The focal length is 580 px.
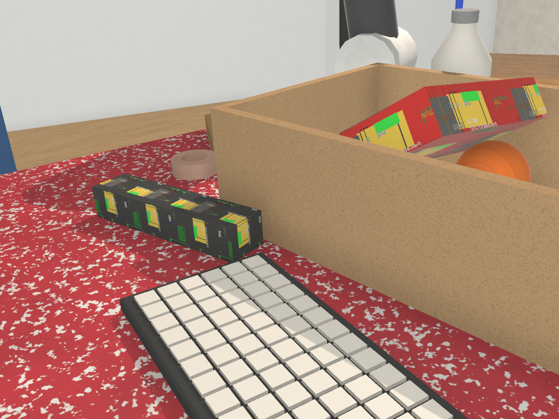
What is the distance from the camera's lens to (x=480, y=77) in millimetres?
617

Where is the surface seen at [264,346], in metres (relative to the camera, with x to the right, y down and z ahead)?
(-0.010, 0.093, 0.393)

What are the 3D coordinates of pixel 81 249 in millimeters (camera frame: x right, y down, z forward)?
(-192, 39, 563)

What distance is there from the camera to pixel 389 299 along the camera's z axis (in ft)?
1.510

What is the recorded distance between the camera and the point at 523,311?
14.89 inches

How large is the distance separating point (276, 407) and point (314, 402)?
2.3cm

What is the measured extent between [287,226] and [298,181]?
2.01 inches

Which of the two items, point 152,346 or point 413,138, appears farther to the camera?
point 413,138

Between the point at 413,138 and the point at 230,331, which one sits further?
the point at 413,138

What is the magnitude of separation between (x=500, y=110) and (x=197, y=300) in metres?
0.301

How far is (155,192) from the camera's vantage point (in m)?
0.590

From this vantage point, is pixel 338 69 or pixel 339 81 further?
pixel 338 69

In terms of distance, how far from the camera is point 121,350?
418 mm

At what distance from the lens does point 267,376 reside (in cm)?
36.2

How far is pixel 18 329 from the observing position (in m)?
0.448

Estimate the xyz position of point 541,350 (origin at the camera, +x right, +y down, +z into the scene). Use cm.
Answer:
(17.1, 9.2, 37.8)

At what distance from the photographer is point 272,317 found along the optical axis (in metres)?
0.420

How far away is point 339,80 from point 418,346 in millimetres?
353

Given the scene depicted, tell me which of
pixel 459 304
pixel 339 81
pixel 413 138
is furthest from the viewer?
pixel 339 81

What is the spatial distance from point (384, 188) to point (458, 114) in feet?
0.294

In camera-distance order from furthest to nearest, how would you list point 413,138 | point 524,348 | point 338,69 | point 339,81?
point 338,69
point 339,81
point 413,138
point 524,348

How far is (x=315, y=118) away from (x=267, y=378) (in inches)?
14.13

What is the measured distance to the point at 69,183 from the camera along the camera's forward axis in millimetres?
725
